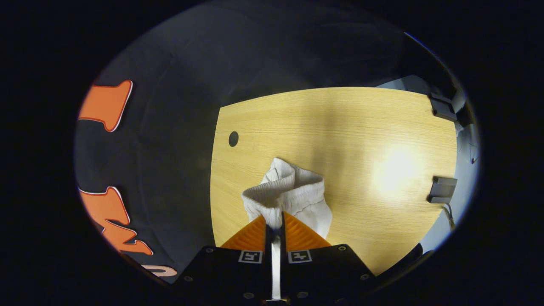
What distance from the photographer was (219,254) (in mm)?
66

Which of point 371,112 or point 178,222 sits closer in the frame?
point 371,112

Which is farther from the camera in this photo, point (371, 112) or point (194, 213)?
point (194, 213)

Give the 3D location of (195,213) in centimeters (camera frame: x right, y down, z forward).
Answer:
(-27.1, 20.2, 44.0)

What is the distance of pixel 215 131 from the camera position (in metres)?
0.462

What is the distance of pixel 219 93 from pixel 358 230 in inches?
22.47

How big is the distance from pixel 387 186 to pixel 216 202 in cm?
50.3

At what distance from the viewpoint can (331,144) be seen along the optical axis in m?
0.246

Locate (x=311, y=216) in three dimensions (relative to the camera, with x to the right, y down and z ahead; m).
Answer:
(0.070, 0.094, 0.208)

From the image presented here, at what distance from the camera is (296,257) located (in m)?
0.065

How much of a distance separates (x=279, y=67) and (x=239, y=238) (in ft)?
1.829

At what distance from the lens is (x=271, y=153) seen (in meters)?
0.331

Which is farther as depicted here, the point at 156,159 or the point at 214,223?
the point at 214,223

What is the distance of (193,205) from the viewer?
42.5cm

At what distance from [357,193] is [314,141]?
0.142 metres

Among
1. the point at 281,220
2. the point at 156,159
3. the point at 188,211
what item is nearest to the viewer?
the point at 281,220

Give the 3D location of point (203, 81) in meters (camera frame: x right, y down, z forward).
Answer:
(-0.198, -0.290, 0.316)

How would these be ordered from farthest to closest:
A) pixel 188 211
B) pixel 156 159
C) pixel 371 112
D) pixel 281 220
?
pixel 188 211
pixel 156 159
pixel 371 112
pixel 281 220

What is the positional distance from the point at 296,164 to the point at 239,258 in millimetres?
248

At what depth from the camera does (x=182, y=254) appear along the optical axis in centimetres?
39.5

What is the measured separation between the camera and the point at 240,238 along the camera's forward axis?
0.094 meters

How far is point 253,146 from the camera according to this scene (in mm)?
364

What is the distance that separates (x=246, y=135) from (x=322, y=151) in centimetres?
21.6
